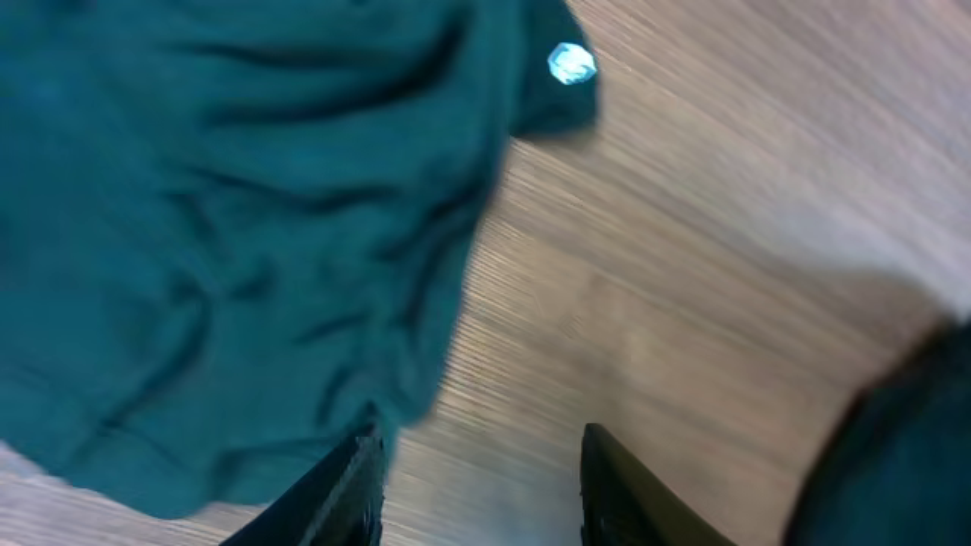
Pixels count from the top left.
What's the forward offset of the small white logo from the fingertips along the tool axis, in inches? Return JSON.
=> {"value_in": 7.5}
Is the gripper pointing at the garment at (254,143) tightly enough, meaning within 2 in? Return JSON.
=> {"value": false}
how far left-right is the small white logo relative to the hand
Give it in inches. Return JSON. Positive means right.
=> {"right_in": 1.6}
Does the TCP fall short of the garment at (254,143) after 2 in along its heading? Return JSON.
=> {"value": true}
